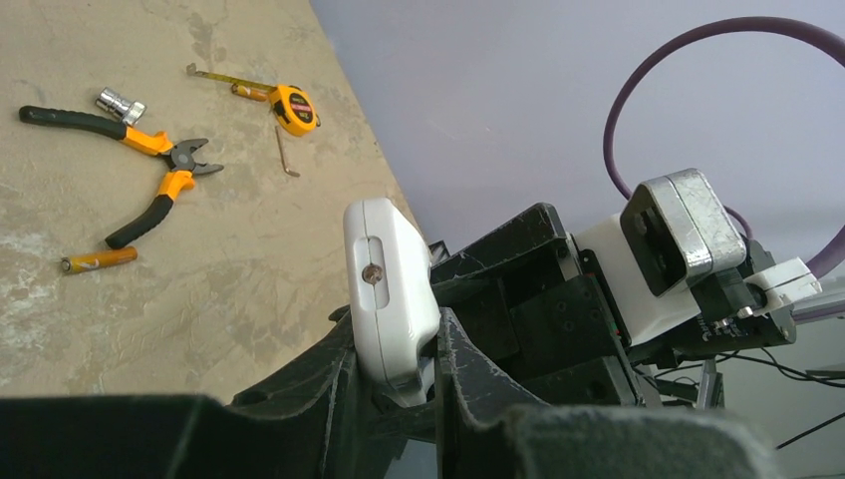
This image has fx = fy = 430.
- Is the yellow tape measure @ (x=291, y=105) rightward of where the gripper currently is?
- No
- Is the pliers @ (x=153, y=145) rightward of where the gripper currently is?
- No
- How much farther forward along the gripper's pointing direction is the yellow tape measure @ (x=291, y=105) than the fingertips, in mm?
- Approx. 382 mm
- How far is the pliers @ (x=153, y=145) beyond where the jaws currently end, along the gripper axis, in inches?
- Approx. 8.0 in
